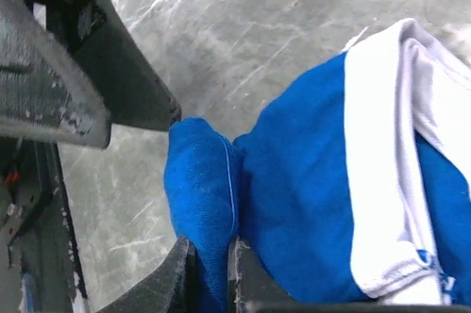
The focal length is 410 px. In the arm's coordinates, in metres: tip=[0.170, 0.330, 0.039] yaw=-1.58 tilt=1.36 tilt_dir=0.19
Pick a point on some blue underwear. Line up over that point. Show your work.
Blue underwear: at (291, 187)
Going straight down, the gripper lands at: (220, 245)
Offset right in the image ≈ 0.028 m
Offset up in the image ≈ 0.016 m
Image right, in the arm's axes = (cos(yaw), sin(yaw)) = (cos(-1.58), sin(-1.58)) = (-0.009, -1.000)
Image up, in the arm's axes = (-sin(yaw), cos(yaw)) = (1.000, -0.009)
Move = offset right · image right + offset up · image up = 0.028 · (-0.009, -1.000) + 0.016 · (1.000, -0.009) = (0.016, -0.028) m
Goal = tip + move = (0.170, 0.330) + (0.016, -0.028) = (0.186, 0.302) m
Distance to move = √(0.016² + (-0.028)²) = 0.032 m
Already lined up (within 0.02 m)? 0.032 ≥ 0.02, so no
